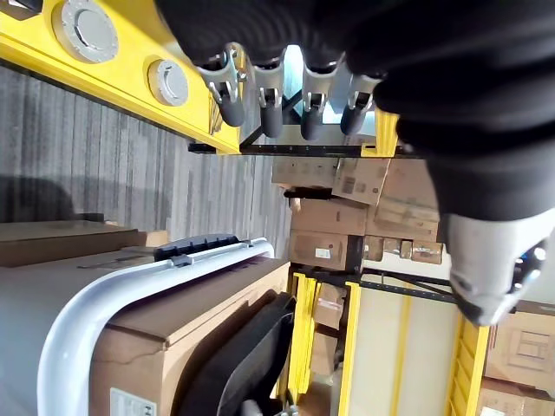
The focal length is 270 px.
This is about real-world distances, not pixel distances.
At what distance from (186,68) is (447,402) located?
227.4 cm

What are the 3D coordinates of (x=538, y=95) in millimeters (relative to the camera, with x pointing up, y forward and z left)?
(35, 74, -72)

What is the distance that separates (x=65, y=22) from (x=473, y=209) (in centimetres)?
53.6

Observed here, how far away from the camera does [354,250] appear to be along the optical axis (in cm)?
164.1

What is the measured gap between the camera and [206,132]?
2.287ft

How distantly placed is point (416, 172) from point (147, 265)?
1218mm

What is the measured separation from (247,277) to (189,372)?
5.94 inches

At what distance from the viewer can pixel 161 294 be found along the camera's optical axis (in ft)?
0.936

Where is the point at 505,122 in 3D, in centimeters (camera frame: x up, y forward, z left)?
(3.1, 8.5, -7.0)

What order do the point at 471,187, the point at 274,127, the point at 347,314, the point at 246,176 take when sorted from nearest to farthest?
the point at 471,187
the point at 274,127
the point at 246,176
the point at 347,314

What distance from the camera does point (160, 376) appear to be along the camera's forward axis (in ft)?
0.688

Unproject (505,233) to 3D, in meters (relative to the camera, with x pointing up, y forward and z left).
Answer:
(-0.005, 0.134, -0.112)

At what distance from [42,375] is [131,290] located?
9.0cm

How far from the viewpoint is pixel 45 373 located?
219mm

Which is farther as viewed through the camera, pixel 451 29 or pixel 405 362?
pixel 405 362

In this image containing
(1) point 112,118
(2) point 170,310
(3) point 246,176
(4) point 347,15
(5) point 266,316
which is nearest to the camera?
(4) point 347,15

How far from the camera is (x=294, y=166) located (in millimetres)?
1305

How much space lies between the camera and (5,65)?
0.429 m

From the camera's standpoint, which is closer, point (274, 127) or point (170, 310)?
point (274, 127)

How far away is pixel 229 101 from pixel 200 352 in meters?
0.222

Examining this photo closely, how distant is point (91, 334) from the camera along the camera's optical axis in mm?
223

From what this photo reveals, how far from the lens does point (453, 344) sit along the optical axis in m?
1.727

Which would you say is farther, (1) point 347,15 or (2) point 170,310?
(2) point 170,310
